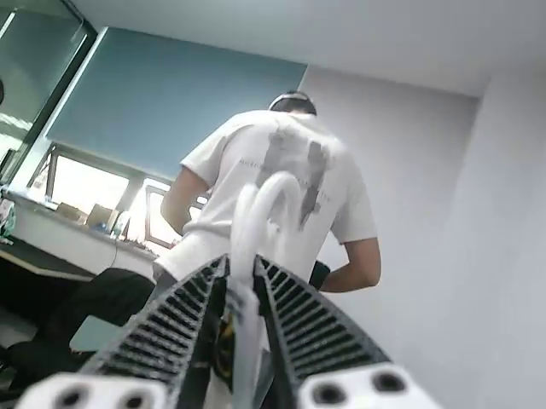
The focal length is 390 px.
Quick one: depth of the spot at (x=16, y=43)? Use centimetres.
The depth of the spot at (x=16, y=43) is 249.4 centimetres.
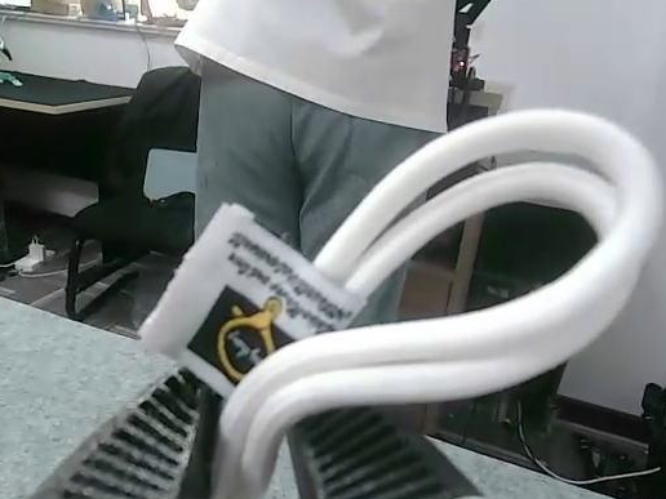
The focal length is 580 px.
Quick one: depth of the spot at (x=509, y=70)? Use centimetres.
The depth of the spot at (x=509, y=70) is 153.8 centimetres.
